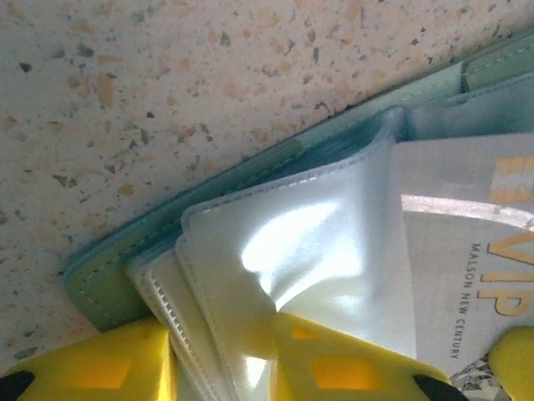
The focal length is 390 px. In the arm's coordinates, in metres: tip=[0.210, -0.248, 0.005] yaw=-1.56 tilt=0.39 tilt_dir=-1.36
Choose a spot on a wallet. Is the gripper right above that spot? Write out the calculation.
Wallet: at (250, 244)
Spot straight below the gripper: (221, 331)
Error right in the image: about 0.004 m
Error up in the image: about 0.027 m
Image right, in the arm's axes = (cos(yaw), sin(yaw)) = (cos(-1.56), sin(-1.56)) = (0.011, -1.000)
Image up, in the arm's axes = (-sin(yaw), cos(yaw)) = (1.000, 0.011)
Move = error right * image right + error up * image up = 0.004 * (0.011, -1.000) + 0.027 * (1.000, 0.011) = (0.027, -0.004) m
Target = tip + move = (0.210, -0.248) + (0.027, -0.004) = (0.237, -0.252) m
Distance to move = sqrt(0.027^2 + (-0.004)^2) = 0.027 m
Lined up (within 0.02 m)? 0.027 >= 0.02, so no
